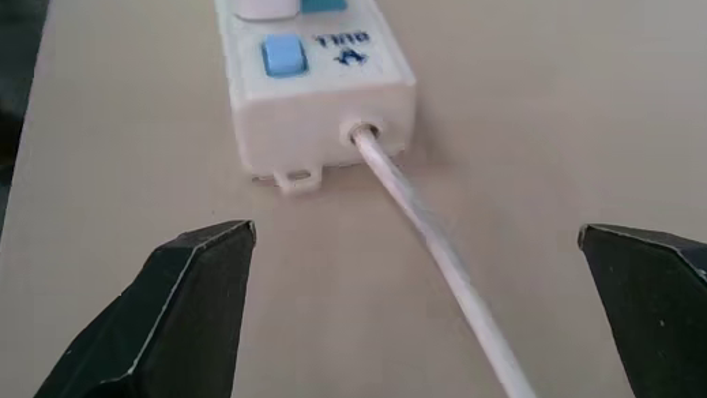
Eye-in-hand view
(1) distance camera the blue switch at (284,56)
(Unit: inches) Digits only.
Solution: 6.7
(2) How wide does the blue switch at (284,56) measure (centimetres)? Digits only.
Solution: 1.3
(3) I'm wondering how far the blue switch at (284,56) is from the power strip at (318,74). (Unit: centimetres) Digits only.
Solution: 1.2
